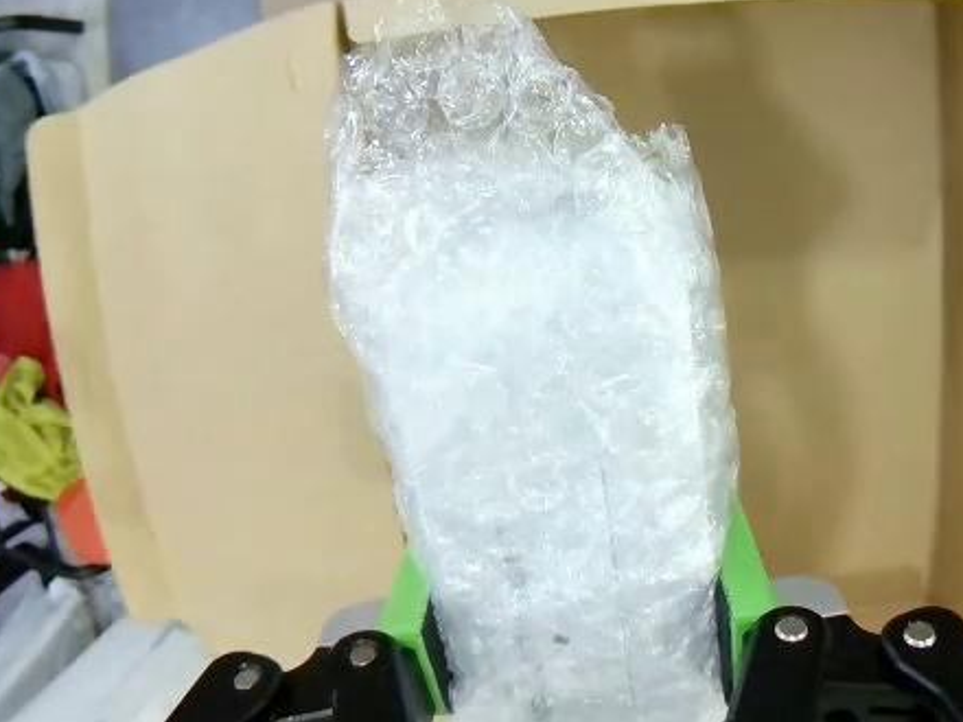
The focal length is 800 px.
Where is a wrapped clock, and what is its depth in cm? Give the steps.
Position in the image: (526, 414)
Edge pixels: (379, 434), (727, 387)
Span in the image = √((727 − 379)² + (434 − 387)²) = 351 px
Real span ≈ 5.2 cm
Distance from the camera = focal length × real span ÷ span in the image = 800 × 5.2 ÷ 351 = 11.9 cm
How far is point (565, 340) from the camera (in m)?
0.110
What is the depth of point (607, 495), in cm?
11.6
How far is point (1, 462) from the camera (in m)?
1.148
